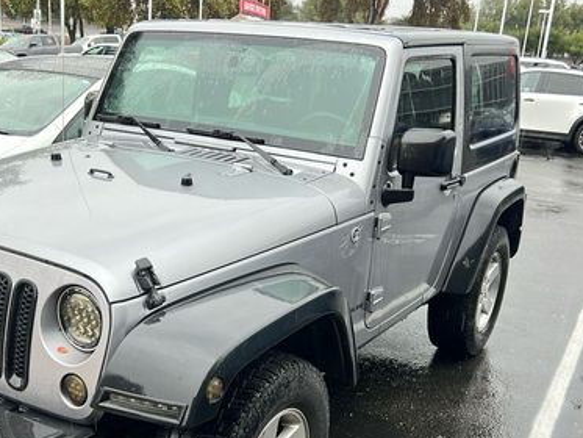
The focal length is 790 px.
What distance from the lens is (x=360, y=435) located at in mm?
4154

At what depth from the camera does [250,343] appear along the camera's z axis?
8.06ft

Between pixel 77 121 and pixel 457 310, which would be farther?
pixel 77 121

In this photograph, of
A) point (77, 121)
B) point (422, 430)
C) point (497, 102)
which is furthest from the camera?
point (77, 121)

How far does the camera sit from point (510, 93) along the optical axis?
215 inches

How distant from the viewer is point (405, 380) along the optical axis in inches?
193

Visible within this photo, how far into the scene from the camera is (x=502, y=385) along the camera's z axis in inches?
196

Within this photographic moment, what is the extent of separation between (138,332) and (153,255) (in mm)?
303

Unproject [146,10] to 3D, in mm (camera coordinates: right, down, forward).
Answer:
(-8390, -11993, 46242)

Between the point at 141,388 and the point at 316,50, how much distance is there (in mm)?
2113

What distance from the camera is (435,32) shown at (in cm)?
443

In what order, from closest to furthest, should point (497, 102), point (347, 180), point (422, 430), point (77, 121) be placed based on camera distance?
1. point (347, 180)
2. point (422, 430)
3. point (497, 102)
4. point (77, 121)

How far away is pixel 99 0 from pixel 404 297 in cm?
4422

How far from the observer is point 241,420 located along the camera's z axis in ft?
8.24

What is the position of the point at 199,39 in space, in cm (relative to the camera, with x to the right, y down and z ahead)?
(-47, -91, 410)

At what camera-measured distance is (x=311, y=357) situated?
126 inches

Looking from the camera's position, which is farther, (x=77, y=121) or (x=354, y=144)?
(x=77, y=121)

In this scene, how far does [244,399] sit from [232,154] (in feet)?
4.74

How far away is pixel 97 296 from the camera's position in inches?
94.4

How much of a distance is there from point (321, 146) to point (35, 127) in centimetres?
342

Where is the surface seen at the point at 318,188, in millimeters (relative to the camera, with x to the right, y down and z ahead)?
(113, -129, 3397)

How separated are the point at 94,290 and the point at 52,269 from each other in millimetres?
174
